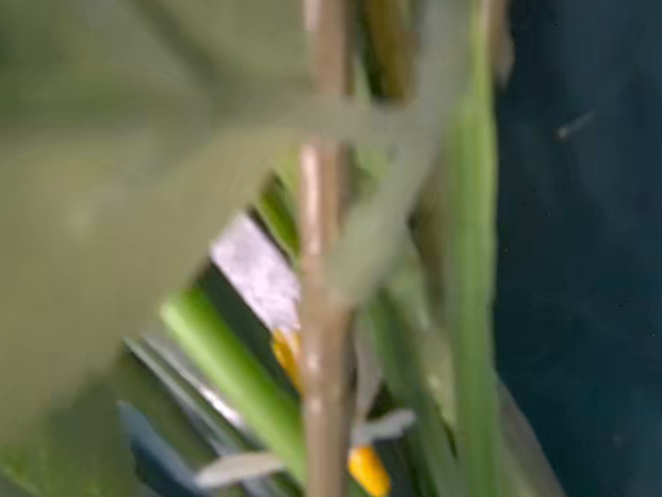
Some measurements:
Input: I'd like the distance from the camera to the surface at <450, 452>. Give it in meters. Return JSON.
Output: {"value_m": 0.091}
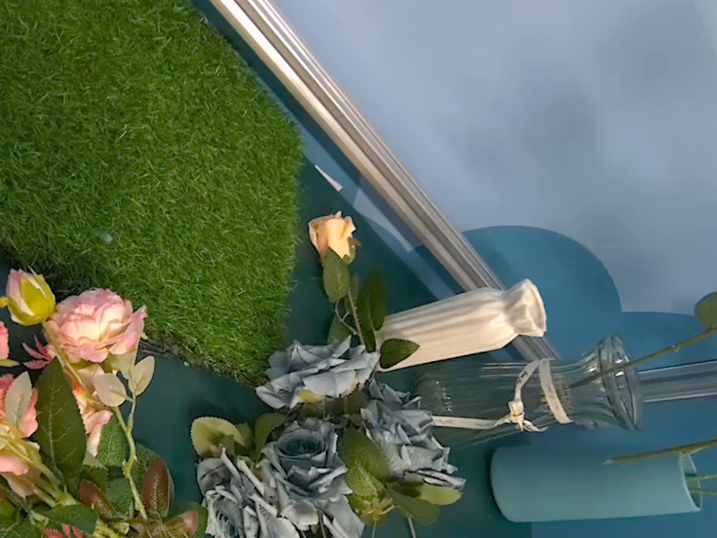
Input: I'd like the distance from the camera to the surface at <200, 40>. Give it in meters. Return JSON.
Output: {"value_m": 0.487}
